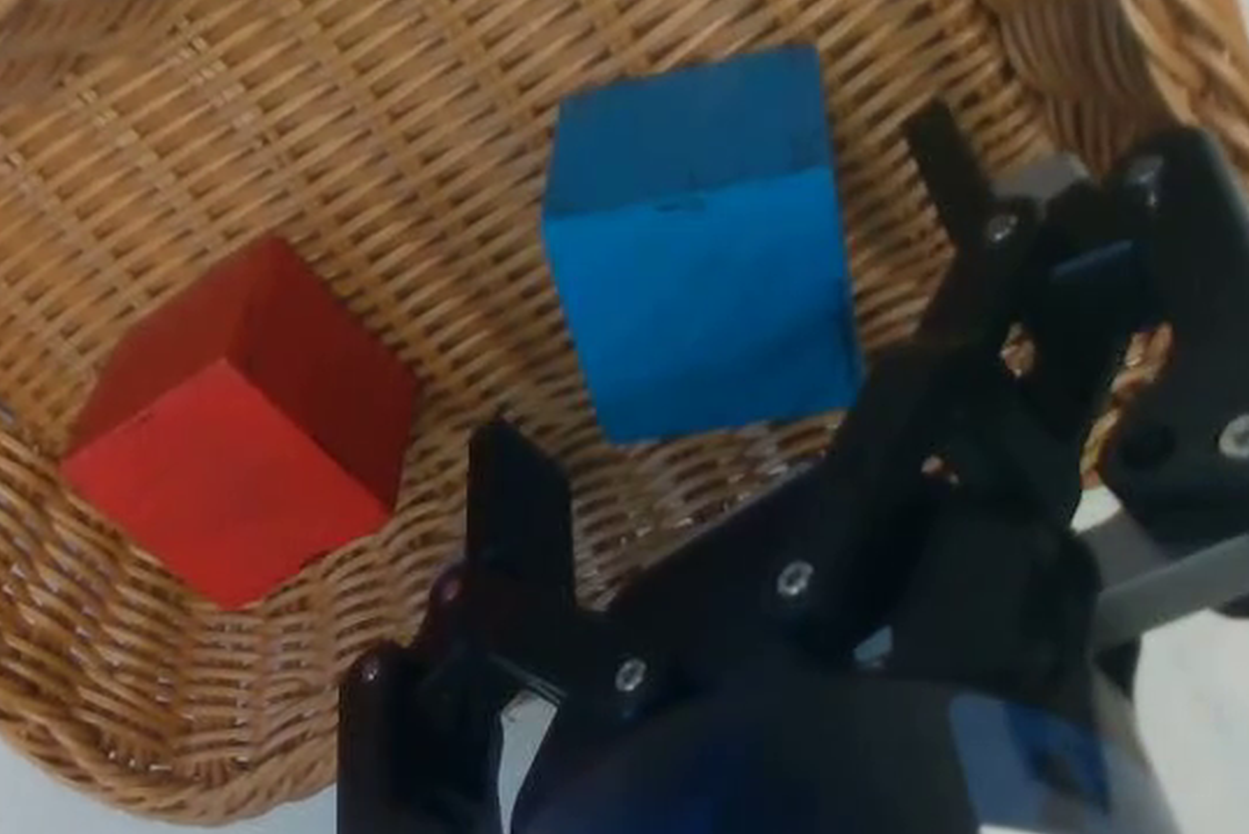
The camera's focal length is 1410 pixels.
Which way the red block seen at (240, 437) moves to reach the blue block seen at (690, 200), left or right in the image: right.
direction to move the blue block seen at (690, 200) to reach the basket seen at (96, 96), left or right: left
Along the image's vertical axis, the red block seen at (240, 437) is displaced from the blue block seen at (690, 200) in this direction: down.
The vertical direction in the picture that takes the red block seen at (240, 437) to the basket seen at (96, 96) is up.
